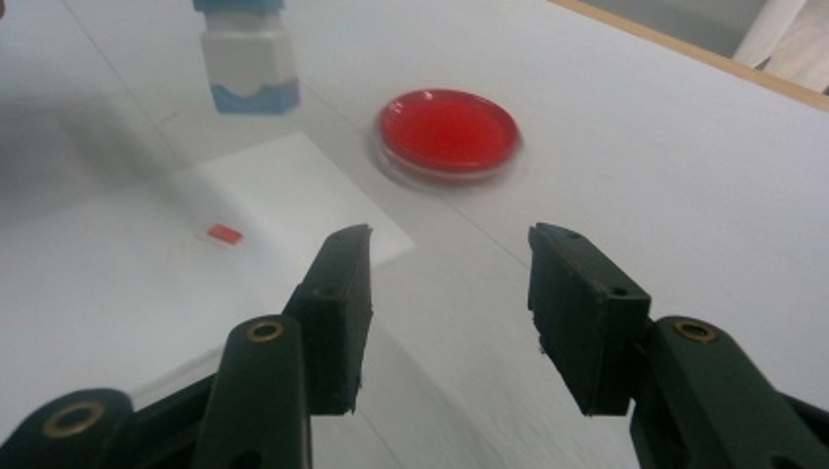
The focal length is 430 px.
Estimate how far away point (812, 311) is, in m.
0.179
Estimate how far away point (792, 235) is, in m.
0.211
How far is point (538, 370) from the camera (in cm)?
15.0
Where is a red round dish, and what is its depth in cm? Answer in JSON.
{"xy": [450, 131], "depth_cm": 22.6}
